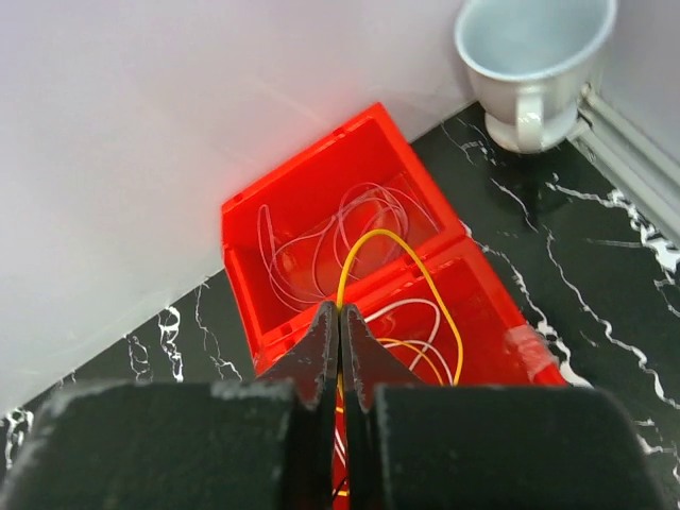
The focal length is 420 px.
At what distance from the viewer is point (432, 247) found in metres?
0.24

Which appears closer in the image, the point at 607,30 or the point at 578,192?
the point at 607,30

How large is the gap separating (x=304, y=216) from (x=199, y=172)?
92 mm

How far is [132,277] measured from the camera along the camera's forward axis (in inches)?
13.91

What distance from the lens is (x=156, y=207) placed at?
301 mm

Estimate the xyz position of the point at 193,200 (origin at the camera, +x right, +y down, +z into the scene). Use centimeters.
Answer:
(-11.3, -4.4, 31.1)

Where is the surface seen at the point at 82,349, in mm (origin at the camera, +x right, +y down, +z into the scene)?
(-260, 89, 408)

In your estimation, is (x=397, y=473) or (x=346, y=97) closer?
(x=397, y=473)

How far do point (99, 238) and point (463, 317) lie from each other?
269 mm

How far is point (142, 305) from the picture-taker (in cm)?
39.3

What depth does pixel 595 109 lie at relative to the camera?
318 millimetres

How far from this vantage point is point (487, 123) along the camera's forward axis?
0.33 metres

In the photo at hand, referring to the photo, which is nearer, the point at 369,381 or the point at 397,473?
the point at 397,473

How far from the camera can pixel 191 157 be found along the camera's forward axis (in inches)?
10.94

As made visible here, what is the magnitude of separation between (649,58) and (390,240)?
0.21 m

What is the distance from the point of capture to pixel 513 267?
0.29 m

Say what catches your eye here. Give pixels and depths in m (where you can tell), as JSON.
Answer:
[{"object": "pale wires", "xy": [308, 260]}, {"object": "white cup", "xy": [531, 52], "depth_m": 0.272}]

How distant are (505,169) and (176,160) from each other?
0.24 meters
